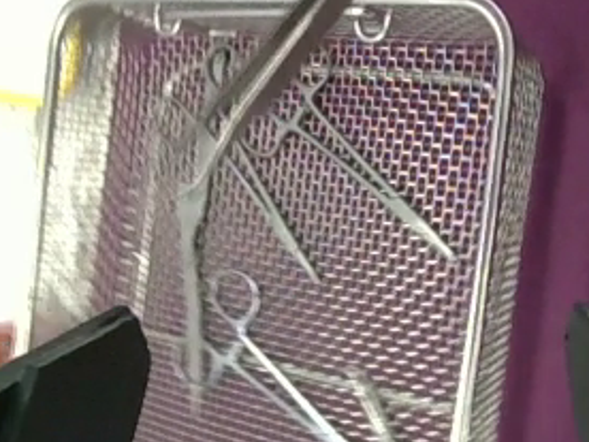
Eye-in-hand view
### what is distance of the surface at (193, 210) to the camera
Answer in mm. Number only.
467

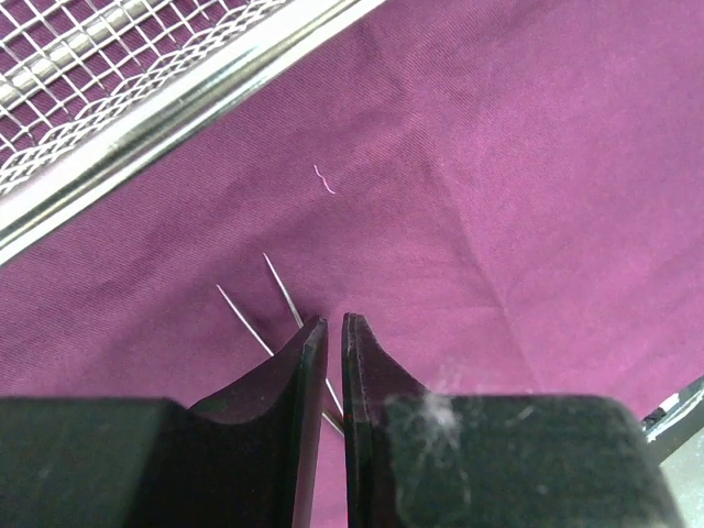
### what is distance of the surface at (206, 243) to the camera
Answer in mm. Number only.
129

